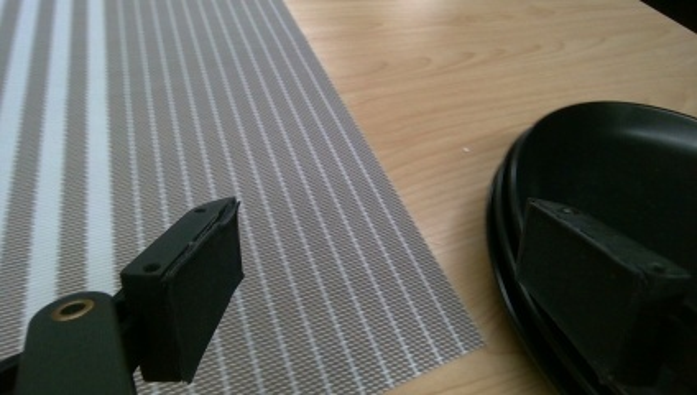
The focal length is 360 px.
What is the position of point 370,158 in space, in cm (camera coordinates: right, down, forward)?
(1.4, -2.5, 23.1)

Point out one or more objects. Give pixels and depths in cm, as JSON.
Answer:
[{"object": "placemat", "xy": [204, 124], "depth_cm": 22.6}]

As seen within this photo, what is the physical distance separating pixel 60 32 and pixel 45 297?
0.697ft

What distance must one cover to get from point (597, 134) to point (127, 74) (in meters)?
0.313

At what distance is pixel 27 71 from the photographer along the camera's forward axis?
23.1cm

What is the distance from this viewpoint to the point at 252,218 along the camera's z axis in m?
0.191

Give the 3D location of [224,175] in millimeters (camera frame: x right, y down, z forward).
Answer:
(-72, -13, 205)

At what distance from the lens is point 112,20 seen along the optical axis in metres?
0.278

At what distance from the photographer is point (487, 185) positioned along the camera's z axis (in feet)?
0.767

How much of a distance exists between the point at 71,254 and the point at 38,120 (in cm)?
9.9

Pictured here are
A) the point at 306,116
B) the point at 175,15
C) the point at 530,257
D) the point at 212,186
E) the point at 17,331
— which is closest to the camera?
the point at 530,257

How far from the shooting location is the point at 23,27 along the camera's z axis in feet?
0.842

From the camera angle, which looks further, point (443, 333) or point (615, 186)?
point (615, 186)

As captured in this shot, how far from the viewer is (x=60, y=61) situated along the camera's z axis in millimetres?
241

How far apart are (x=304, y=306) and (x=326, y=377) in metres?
0.032

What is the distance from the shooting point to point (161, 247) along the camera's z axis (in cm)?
7.3

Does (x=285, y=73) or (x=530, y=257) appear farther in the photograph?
(x=285, y=73)

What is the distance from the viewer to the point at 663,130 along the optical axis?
225 mm
